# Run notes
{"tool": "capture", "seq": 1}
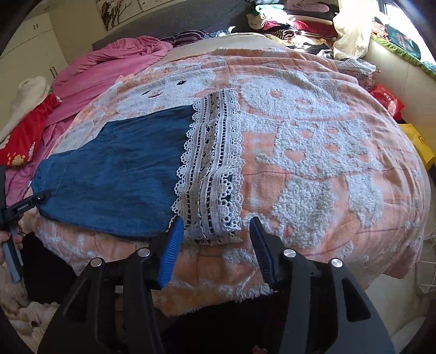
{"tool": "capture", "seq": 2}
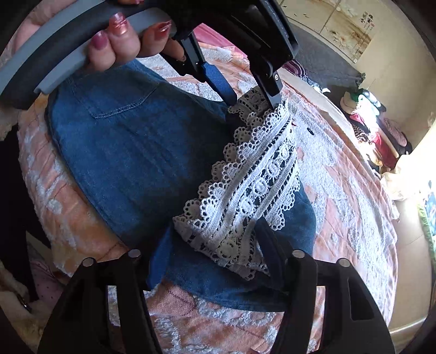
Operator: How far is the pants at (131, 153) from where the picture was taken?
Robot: 12 cm.
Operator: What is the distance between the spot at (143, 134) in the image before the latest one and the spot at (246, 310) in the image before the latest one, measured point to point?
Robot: 26 cm.
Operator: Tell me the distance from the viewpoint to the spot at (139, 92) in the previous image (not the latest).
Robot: 43 cm.
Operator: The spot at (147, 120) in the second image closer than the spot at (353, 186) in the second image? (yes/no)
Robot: Yes.
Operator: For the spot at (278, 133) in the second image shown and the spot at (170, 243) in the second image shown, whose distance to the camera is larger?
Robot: The spot at (278, 133) in the second image shown.
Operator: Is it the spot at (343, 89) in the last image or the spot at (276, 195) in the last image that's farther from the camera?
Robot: The spot at (343, 89) in the last image.
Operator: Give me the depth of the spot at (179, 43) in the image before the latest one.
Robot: 129 cm.
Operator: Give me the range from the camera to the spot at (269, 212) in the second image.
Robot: 12 cm.
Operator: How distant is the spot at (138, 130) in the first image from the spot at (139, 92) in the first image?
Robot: 28 cm.
